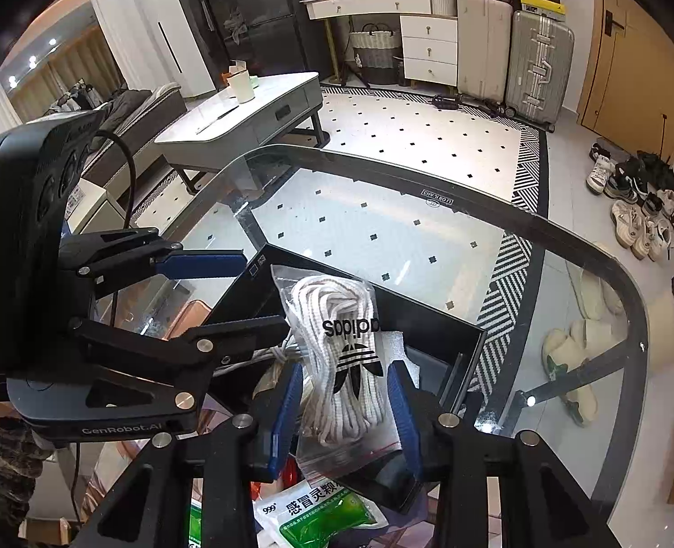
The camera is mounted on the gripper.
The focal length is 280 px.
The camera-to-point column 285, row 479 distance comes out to 161 millimeters.
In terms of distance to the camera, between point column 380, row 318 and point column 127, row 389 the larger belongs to point column 380, row 318.
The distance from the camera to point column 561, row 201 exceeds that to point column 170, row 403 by 755 millimeters.
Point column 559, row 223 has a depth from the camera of 776 millimeters.
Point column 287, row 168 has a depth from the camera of 453 millimeters.
